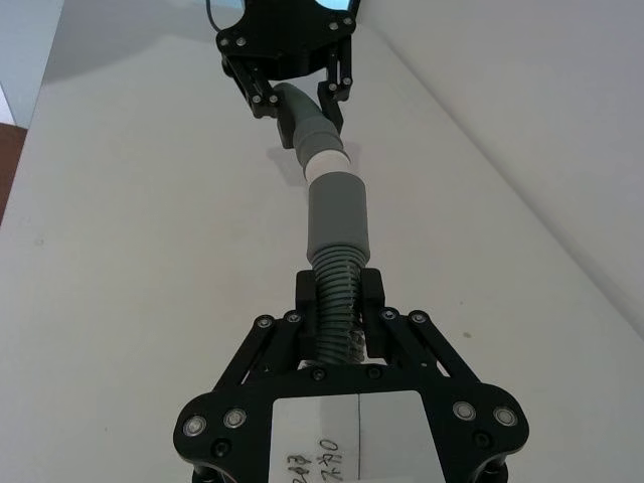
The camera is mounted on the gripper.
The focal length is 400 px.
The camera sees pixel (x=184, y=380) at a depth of 252 millimetres.
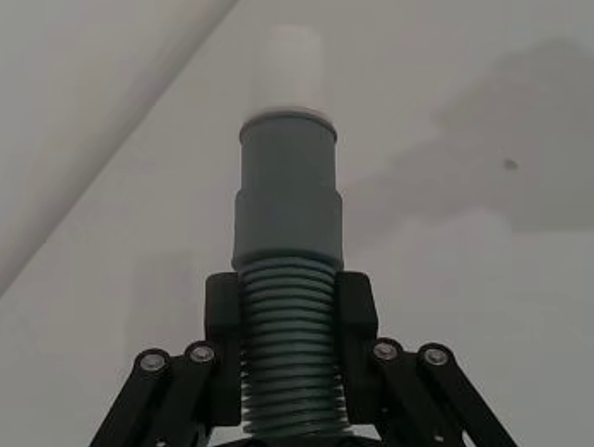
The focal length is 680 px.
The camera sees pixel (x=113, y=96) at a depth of 301 millimetres.
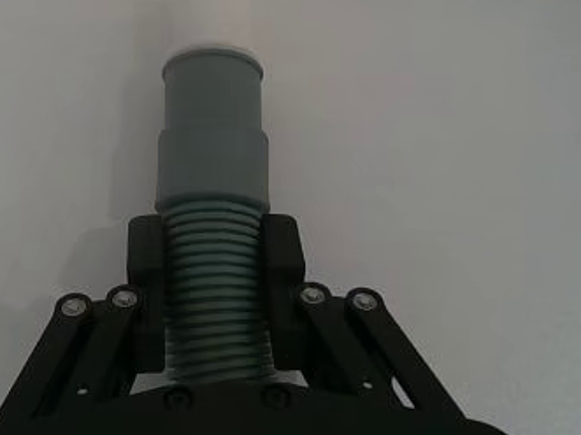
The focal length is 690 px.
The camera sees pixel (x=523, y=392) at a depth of 180 millimetres.
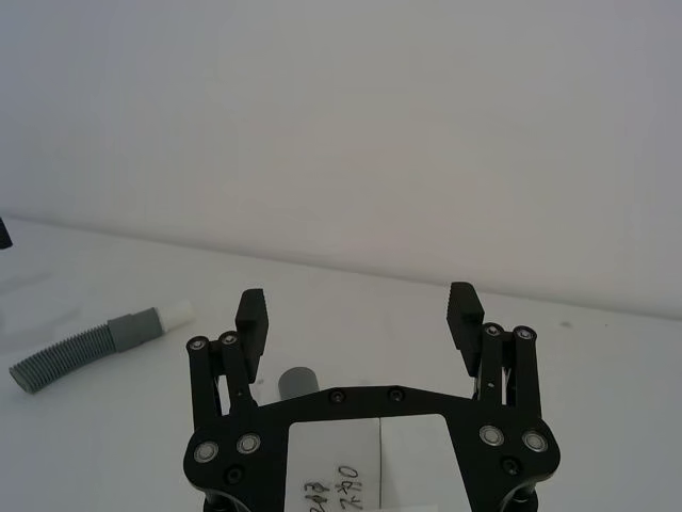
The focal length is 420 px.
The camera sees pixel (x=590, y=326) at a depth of 369 millimetres.
